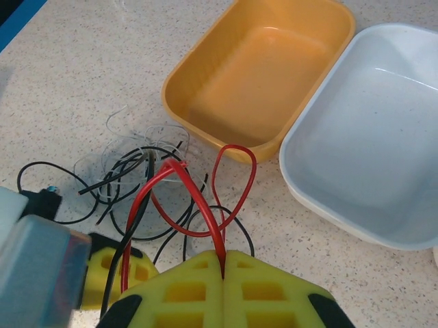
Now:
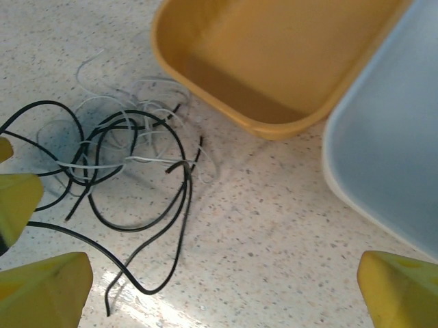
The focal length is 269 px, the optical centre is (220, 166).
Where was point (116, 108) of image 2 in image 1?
[134, 146]
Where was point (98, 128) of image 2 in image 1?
[120, 160]
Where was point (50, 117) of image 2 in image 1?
[83, 155]
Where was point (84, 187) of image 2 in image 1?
[107, 205]
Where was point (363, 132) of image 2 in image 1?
[315, 156]
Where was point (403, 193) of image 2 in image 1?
[348, 198]
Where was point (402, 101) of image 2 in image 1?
[342, 133]
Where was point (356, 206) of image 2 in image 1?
[302, 198]
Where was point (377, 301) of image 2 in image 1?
on the gripper
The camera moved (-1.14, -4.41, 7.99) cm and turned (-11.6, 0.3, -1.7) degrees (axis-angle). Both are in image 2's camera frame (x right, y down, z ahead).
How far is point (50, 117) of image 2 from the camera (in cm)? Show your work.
In image 1: (83, 155)
Lens distortion: small
Corrected for the turn = (83, 155) rotated by (11.6, -0.3, 1.7) degrees = (78, 95)
Parallax in x = 78 - 50 = 28 px
Pixels from centre = 78 - 220 = -142 px
Depth = (focal length * move right - pixels from centre * move ahead) / parallax = (269 * (-1.14) - (-142) * 7.99) / 28 = (-306.66 - (-1134.58)) / 28 = 827.92 / 28 = 29.6 cm
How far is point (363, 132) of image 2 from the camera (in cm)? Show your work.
In image 1: (315, 156)
Lens distortion: small
Corrected for the turn = (315, 156) rotated by (11.6, -0.3, 1.7) degrees = (317, 103)
Parallax in x = 317 - 363 = -46 px
Pixels from centre = 317 - 220 = 97 px
Depth = (focal length * move right - pixels from centre * move ahead) / parallax = (269 * (-1.14) - 97 * 7.99) / (-46) = (-306.66 - 775.03) / (-46) = -1081.69 / (-46) = 23.5 cm
